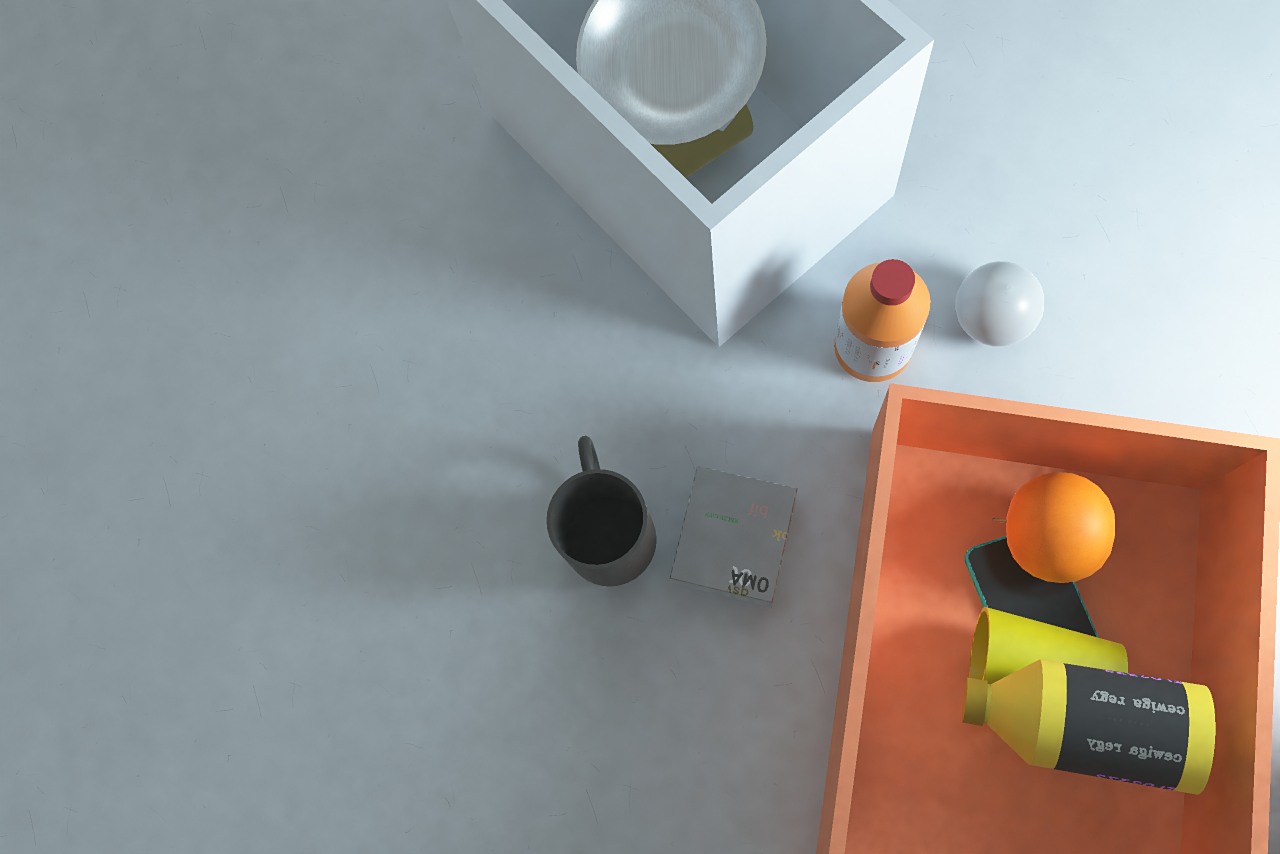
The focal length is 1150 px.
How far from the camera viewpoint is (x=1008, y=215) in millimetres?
958

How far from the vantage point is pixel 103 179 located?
104.7cm

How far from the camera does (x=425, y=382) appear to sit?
3.162 ft

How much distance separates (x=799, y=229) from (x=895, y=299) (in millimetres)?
103

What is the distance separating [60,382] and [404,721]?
1.408 ft

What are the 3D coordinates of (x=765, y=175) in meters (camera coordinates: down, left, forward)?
(-0.163, -0.081, 0.746)

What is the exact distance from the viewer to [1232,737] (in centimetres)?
75.3

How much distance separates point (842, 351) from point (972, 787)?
340 mm

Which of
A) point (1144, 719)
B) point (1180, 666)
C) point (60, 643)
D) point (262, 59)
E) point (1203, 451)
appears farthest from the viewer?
point (262, 59)

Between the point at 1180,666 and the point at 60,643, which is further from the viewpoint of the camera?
the point at 60,643

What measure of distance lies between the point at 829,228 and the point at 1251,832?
510mm

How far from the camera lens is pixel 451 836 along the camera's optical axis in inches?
33.88

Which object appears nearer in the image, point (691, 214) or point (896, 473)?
point (691, 214)

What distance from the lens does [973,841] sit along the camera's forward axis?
0.82m

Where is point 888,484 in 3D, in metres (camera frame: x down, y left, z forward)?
(0.039, -0.169, 0.783)

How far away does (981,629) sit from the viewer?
85.4 centimetres

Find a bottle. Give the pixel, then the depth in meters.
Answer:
(1101, 723), 0.722 meters

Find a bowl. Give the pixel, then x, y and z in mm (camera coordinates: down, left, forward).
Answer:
[673, 62], at (-272, -25, 856)

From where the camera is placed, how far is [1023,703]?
0.74m
